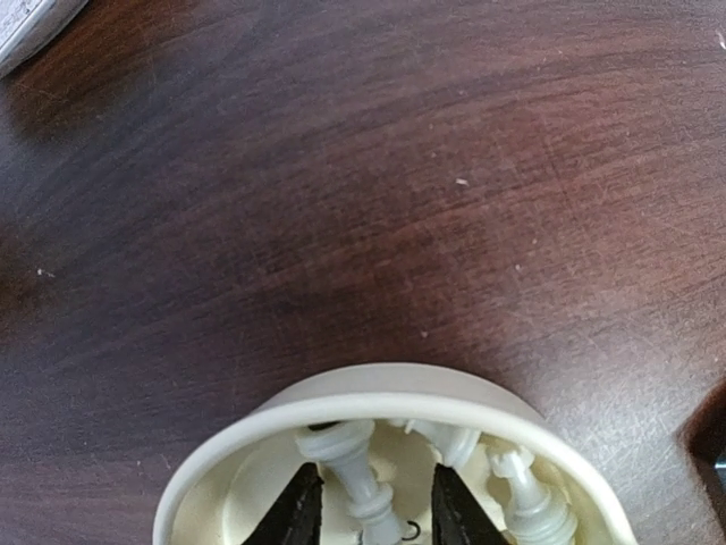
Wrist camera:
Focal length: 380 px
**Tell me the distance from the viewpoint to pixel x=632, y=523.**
Approx. 3.8in.

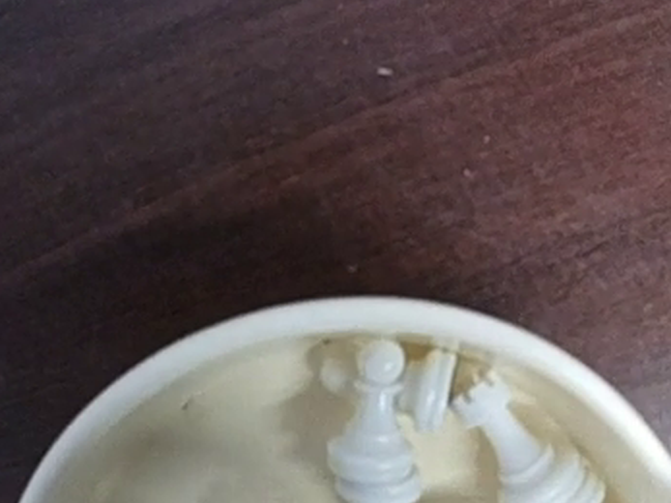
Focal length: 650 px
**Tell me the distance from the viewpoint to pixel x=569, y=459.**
Approx. 4.3in.

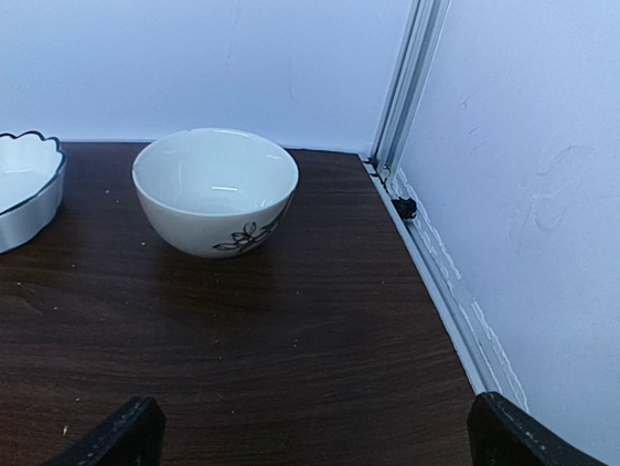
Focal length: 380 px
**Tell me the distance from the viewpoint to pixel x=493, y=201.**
Approx. 12.0in.

